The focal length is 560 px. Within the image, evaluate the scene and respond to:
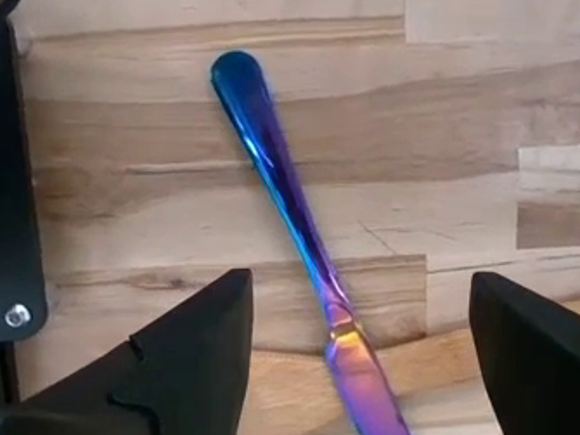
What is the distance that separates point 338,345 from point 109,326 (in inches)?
3.99

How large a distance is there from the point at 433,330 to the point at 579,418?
0.623ft

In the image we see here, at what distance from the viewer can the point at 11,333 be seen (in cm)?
22.6

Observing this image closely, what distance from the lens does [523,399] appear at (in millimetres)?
82

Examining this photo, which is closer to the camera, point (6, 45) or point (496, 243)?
point (6, 45)

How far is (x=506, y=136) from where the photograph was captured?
0.785ft

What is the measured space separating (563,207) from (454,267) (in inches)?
2.19

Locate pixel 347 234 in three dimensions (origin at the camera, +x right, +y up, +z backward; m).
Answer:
(0.025, -0.007, -0.246)

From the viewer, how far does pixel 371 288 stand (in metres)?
0.250

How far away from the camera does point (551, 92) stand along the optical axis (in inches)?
9.31

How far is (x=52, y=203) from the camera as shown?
9.50 inches

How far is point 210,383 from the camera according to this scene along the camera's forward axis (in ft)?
0.258

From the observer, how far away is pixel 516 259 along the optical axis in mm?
249

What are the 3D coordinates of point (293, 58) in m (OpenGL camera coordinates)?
(0.002, 0.066, -0.232)

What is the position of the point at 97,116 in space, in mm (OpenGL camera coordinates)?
(-80, 42, -235)

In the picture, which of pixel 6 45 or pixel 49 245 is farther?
pixel 49 245

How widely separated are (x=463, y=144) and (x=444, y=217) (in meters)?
0.033

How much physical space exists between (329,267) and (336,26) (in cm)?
10.2

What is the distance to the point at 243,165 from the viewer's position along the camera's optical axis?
0.787ft

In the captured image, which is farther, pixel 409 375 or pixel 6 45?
pixel 409 375

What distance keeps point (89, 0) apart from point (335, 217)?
13.5 centimetres
